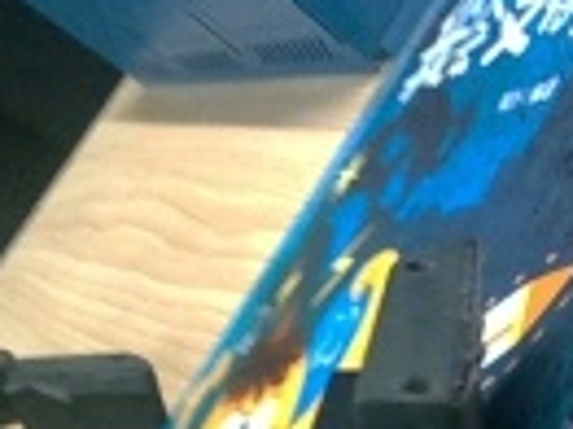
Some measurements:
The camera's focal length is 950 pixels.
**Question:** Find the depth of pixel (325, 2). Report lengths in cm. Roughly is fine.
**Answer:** Approx. 31 centimetres

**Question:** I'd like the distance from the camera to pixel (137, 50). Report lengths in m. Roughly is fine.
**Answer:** Approx. 0.48 metres

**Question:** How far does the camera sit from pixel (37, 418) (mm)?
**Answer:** Approx. 280 millimetres

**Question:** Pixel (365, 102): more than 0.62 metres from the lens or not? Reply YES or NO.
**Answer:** NO

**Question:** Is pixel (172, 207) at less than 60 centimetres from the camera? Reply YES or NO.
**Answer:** YES

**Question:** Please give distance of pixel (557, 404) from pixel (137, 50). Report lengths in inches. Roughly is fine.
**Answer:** Approx. 16 inches

